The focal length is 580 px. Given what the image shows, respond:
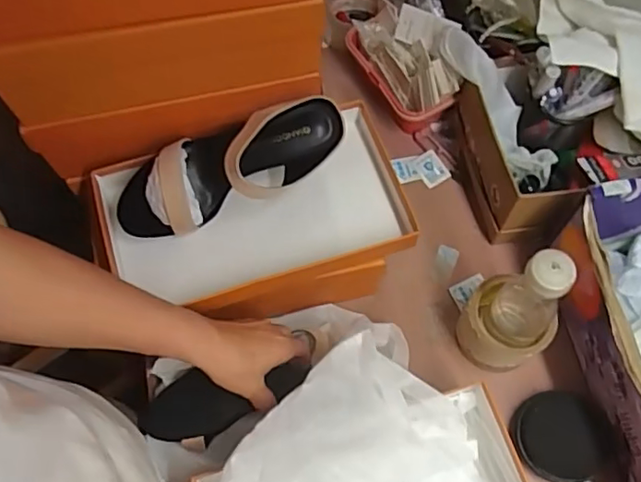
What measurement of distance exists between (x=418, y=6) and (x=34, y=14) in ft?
1.484

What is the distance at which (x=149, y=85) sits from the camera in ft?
1.818

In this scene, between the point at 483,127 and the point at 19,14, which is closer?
the point at 19,14

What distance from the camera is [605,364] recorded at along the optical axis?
0.556m

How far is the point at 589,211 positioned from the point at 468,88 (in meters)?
0.230

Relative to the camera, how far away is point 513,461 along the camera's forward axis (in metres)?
0.529

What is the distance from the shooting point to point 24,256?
0.427 m

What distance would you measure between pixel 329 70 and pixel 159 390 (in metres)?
0.494

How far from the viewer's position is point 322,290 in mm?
621

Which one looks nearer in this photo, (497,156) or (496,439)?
(496,439)

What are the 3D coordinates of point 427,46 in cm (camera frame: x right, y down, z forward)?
(13.6, -24.4, 74.8)

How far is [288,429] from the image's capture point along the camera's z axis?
494 millimetres

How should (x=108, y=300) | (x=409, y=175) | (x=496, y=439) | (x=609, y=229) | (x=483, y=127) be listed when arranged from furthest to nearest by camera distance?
1. (x=409, y=175)
2. (x=483, y=127)
3. (x=609, y=229)
4. (x=496, y=439)
5. (x=108, y=300)

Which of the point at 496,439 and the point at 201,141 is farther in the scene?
the point at 201,141

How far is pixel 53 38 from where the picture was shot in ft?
1.599

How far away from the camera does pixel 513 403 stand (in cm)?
62.8

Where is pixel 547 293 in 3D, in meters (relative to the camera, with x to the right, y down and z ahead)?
(0.196, 0.045, 0.490)

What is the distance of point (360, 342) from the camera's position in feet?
1.710

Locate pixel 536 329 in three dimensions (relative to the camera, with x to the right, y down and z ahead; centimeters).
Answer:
(21.5, 8.8, 56.5)

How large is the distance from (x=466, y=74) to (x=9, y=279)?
0.519m

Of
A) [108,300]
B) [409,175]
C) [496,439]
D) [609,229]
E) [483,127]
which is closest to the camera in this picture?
[108,300]

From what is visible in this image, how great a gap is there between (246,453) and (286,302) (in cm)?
18.1

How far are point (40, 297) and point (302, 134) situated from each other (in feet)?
0.934
